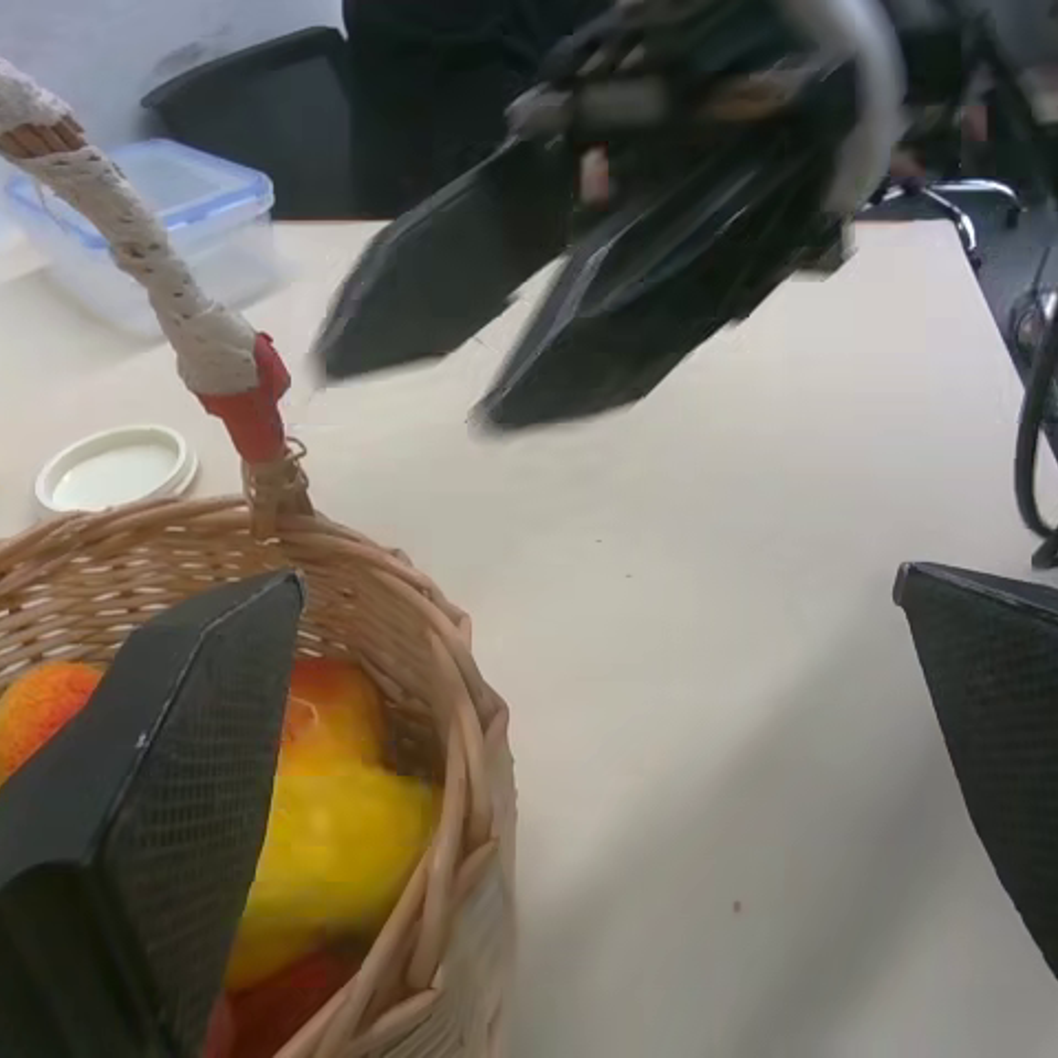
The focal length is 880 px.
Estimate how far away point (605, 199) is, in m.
0.170
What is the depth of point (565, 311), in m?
0.124
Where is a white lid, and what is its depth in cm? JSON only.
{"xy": [117, 463], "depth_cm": 49.6}
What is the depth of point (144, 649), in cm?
7.5
